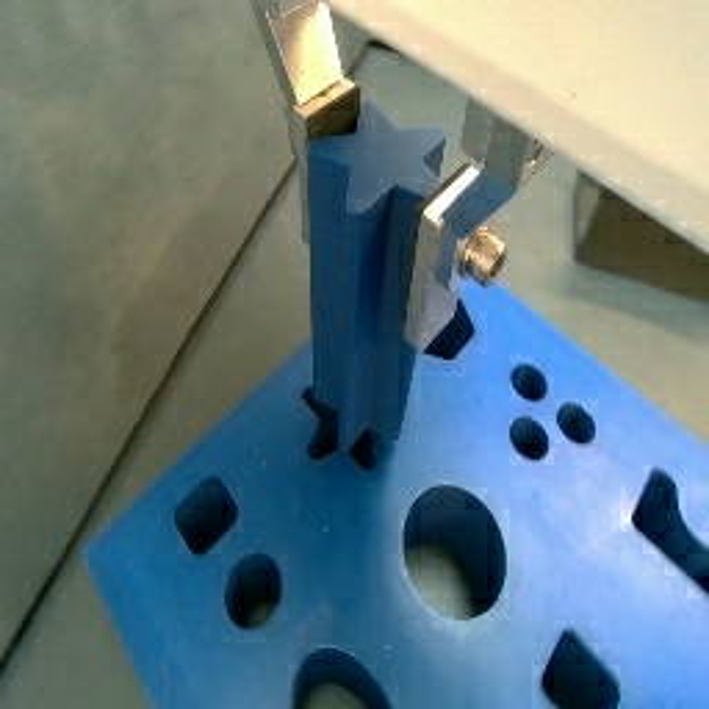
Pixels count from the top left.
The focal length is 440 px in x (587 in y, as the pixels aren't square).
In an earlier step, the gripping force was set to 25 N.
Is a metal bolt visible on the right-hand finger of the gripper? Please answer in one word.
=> Yes
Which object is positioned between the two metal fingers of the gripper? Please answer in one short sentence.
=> A blue star-shaped peg is between the two metal fingers.
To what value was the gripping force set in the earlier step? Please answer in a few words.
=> 25 N
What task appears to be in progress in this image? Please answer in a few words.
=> Inserting a peg into a matching hole
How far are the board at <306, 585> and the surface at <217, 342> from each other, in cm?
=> Approximately 16.2 centimetres.
